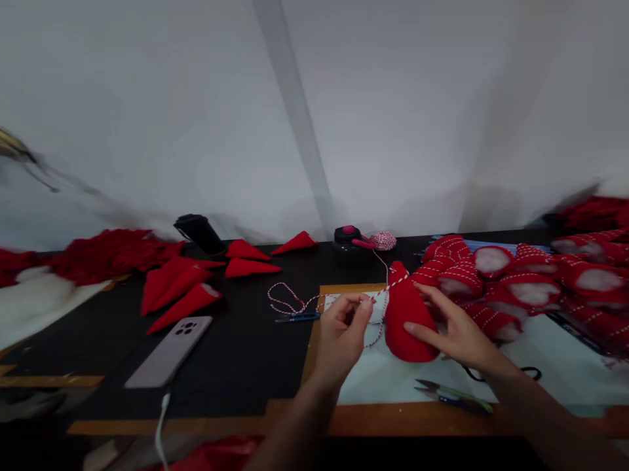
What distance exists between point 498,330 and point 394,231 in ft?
1.53

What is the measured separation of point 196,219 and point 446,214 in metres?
0.83

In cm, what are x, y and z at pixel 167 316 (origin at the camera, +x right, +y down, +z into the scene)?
(-33.9, 25.9, 57.2)

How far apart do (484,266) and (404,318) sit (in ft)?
1.02

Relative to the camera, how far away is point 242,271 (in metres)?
0.67

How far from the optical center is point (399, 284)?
0.25 meters

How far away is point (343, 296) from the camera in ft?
0.88

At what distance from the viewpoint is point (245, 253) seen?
0.78 meters

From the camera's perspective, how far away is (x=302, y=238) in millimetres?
741

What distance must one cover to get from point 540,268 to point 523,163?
0.48 meters

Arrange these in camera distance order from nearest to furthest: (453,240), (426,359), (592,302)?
(426,359) < (592,302) < (453,240)

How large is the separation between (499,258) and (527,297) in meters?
0.11

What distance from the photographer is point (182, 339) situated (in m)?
0.52

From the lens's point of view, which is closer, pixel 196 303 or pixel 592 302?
pixel 592 302

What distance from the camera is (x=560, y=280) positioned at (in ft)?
1.03

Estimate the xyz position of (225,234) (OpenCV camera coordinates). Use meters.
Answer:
(-0.354, -0.005, 0.948)

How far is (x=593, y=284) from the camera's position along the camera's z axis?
282 mm

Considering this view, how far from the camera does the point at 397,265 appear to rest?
263 mm

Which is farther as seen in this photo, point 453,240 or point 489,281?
point 453,240

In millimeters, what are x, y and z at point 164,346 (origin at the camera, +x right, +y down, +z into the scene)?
(-310, 316, 513)

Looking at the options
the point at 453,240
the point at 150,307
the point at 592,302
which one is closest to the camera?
the point at 592,302

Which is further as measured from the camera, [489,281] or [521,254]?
[489,281]

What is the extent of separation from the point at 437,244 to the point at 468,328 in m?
0.42
